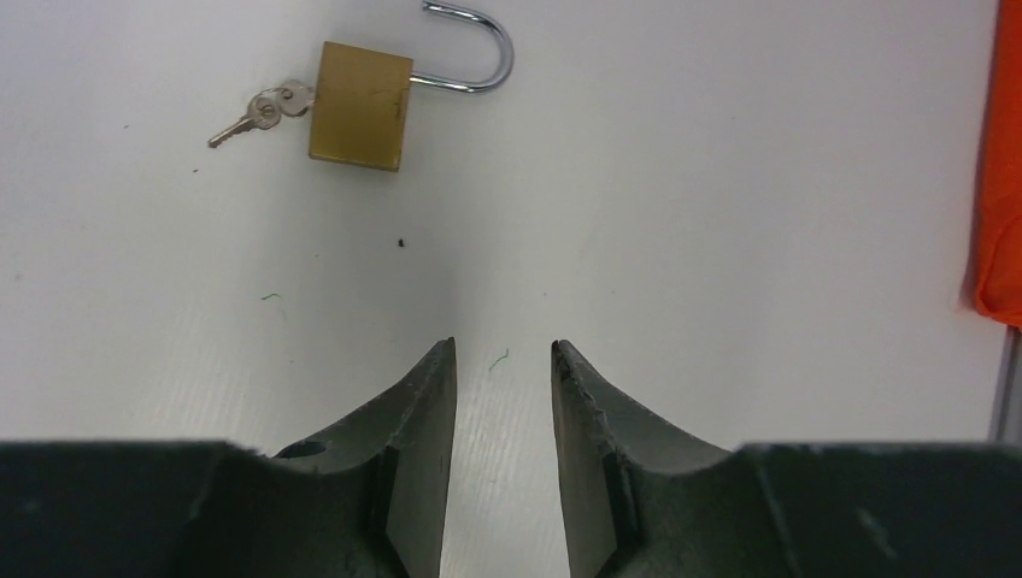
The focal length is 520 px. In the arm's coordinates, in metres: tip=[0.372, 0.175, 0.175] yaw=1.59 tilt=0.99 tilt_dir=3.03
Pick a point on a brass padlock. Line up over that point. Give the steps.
Brass padlock: at (356, 101)
Going straight down, the gripper lands at: (454, 344)
Offset right in the picture ~ -0.058 m
Offset up in the picture ~ 0.136 m
Picture right, in the arm's axes = (cos(yaw), sin(yaw)) = (cos(1.59), sin(1.59)) = (-0.019, 1.000)
Picture up, in the arm's axes = (-sin(yaw), cos(yaw)) = (-1.000, -0.019)
Move = offset right * picture right + offset up * picture up = -0.058 * (-0.019, 1.000) + 0.136 * (-1.000, -0.019) = (-0.135, -0.061) m
Target = tip + move = (0.372, 0.175) + (-0.135, -0.061) = (0.237, 0.114) m
Length of the move = sqrt((-0.135)**2 + (-0.061)**2) = 0.148 m
Lined up already (within 0.02 m)? 0.148 >= 0.02, so no
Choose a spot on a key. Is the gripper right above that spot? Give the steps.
Key: at (260, 119)
Going straight down, the gripper lands at: (454, 344)
Offset right in the picture ~ -0.112 m
Offset up in the picture ~ 0.128 m
Picture right, in the arm's axes = (cos(yaw), sin(yaw)) = (cos(1.59), sin(1.59)) = (-0.019, 1.000)
Picture up, in the arm's axes = (-sin(yaw), cos(yaw)) = (-1.000, -0.019)
Move = offset right * picture right + offset up * picture up = -0.112 * (-0.019, 1.000) + 0.128 * (-1.000, -0.019) = (-0.126, -0.114) m
Target = tip + move = (0.372, 0.175) + (-0.126, -0.114) = (0.246, 0.061) m
Length of the move = sqrt((-0.126)**2 + (-0.114)**2) = 0.170 m
Lined up (within 0.02 m)? 0.170 >= 0.02, so no
